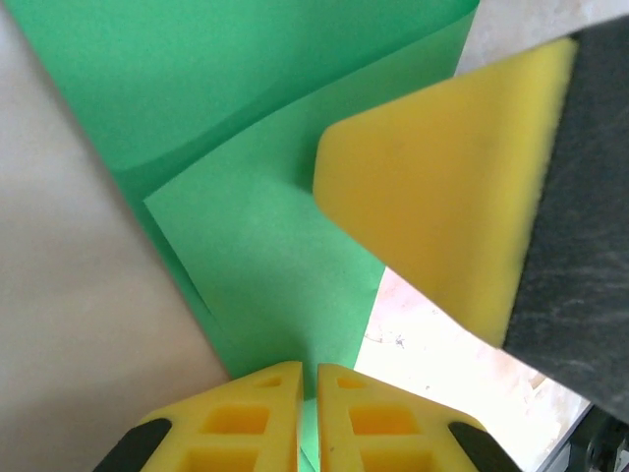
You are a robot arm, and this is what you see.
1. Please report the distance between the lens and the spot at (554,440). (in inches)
In this image, the depth of the spot at (554,440) is roughly 9.5 inches.
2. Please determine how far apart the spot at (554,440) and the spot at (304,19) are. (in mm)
The distance separating the spot at (554,440) and the spot at (304,19) is roughly 284 millimeters.
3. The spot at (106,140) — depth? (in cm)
The spot at (106,140) sits 6.1 centimeters from the camera.
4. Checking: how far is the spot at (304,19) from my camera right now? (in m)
Looking through the camera, the spot at (304,19) is about 0.077 meters away.
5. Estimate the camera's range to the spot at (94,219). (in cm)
The spot at (94,219) appears at a camera distance of 6.2 centimeters.
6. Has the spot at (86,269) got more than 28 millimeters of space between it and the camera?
yes
